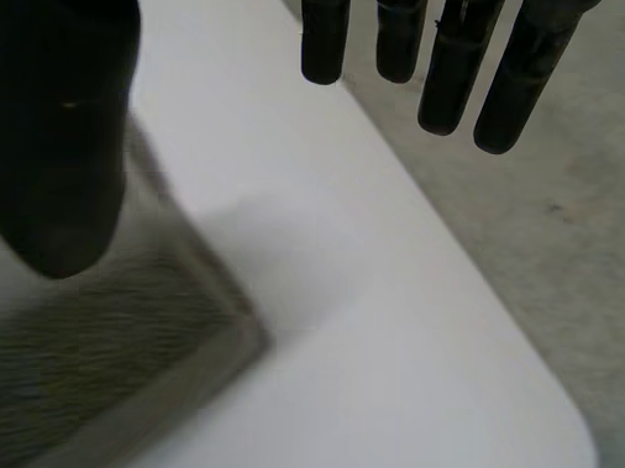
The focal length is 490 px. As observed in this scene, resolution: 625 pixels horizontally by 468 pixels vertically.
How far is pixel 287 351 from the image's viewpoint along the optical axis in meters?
0.272

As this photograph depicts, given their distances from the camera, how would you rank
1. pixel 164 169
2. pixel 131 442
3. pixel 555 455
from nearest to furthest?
pixel 131 442 < pixel 164 169 < pixel 555 455

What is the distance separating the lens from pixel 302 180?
0.389 metres

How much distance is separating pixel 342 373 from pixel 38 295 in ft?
0.568

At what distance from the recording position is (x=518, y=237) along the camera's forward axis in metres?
0.538

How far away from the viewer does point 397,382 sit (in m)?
0.330

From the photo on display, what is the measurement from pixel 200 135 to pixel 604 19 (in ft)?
1.295

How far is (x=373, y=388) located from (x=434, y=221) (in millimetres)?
276

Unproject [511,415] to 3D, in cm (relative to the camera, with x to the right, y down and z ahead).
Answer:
(17.4, 15.8, 42.4)

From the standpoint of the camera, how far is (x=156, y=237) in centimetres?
25.4

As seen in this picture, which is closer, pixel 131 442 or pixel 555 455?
pixel 131 442

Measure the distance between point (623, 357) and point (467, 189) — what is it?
0.240 metres

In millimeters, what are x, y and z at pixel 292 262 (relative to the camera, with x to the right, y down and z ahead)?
(-13, 18, 318)

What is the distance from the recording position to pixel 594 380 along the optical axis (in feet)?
1.749

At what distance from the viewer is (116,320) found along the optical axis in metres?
0.215

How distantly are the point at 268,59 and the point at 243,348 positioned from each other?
0.318 m

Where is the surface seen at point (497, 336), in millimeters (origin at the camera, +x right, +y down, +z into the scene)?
(187, 104, 494)

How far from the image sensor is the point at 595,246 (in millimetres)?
501

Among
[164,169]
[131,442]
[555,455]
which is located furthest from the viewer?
[555,455]

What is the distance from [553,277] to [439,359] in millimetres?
224

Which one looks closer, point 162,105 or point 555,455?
point 162,105

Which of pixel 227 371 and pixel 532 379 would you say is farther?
pixel 532 379

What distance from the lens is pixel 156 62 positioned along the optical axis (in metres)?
0.339
